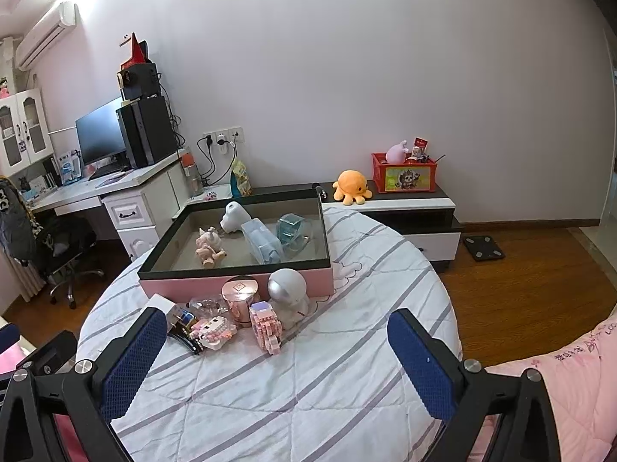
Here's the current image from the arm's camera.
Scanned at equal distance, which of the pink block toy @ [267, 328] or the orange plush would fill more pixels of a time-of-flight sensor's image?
the orange plush
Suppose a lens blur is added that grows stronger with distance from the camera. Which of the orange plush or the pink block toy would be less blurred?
the pink block toy
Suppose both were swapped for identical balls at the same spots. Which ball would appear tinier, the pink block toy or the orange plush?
the orange plush
